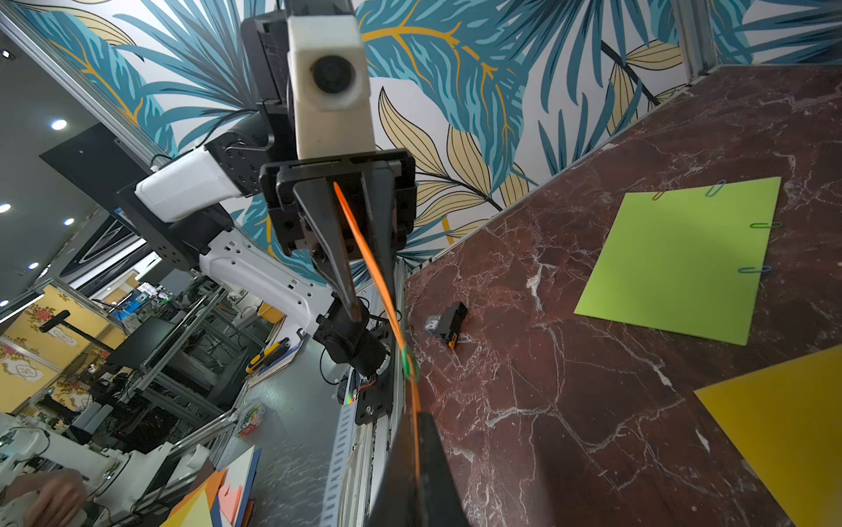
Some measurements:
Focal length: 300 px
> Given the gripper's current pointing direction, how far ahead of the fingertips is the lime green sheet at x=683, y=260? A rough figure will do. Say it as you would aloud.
Two hundred forty millimetres
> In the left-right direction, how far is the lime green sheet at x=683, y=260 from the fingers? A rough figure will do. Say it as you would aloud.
Right by three hundred five millimetres
